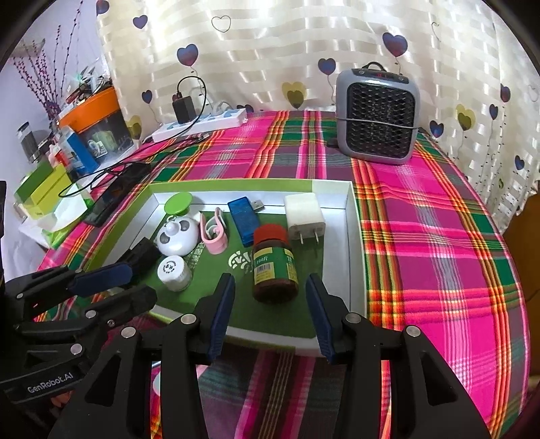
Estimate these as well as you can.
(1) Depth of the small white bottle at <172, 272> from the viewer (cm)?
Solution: 15.3 centimeters
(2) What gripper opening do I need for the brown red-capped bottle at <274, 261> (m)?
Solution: 0.029 meters
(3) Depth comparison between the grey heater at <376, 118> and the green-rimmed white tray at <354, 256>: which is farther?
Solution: the grey heater
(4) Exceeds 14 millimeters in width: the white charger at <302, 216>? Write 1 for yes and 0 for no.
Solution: 1
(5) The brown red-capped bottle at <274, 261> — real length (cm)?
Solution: 6.1 centimeters
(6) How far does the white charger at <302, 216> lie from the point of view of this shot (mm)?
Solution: 176 millimeters
